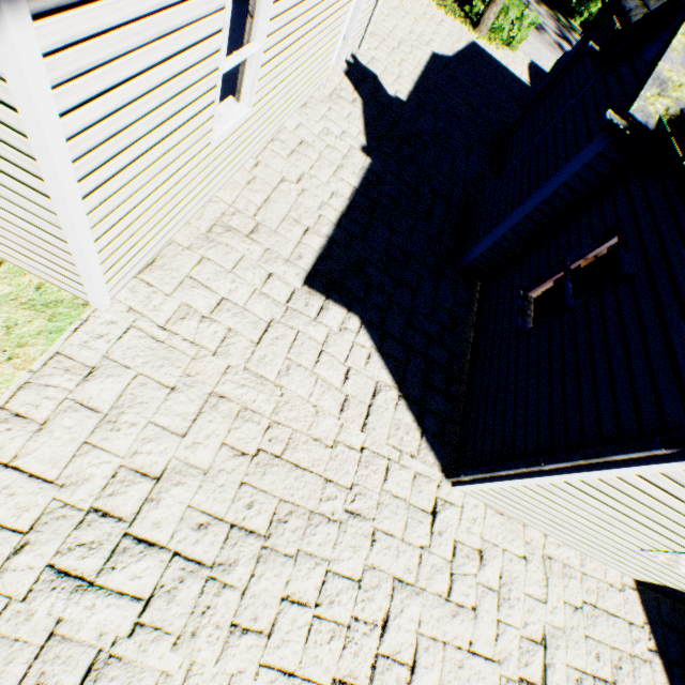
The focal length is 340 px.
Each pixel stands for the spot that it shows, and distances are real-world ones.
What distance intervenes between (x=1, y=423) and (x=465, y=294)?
21.7 feet

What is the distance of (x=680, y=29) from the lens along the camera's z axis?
386 cm

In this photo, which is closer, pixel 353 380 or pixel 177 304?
pixel 177 304

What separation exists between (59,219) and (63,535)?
2615 millimetres

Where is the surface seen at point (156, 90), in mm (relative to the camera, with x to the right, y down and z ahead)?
(-1492, -2025, 2752)

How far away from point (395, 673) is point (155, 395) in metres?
3.77

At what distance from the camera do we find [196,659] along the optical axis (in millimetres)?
2916

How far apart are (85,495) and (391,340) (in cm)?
403

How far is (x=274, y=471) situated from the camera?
12.5 ft

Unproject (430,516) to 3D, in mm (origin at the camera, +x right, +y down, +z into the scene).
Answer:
(1120, 2206, 4344)

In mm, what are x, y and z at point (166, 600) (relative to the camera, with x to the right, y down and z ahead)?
(-1539, 2260, 2994)

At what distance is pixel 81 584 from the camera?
282 cm

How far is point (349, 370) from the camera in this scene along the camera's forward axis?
4.76m

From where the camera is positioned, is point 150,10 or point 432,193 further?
point 432,193

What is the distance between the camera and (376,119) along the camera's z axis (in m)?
7.93

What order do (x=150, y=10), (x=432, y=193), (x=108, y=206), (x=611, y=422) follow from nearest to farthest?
(x=150, y=10), (x=108, y=206), (x=611, y=422), (x=432, y=193)

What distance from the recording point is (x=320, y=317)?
4.94 metres

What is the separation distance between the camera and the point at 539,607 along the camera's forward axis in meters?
4.44

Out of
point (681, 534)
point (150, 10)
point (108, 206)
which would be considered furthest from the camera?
point (681, 534)

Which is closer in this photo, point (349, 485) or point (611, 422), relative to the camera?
point (611, 422)

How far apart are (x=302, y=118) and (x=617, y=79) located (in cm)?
513

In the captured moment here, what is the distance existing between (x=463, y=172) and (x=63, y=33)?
8542 mm

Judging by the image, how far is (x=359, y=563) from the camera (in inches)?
148
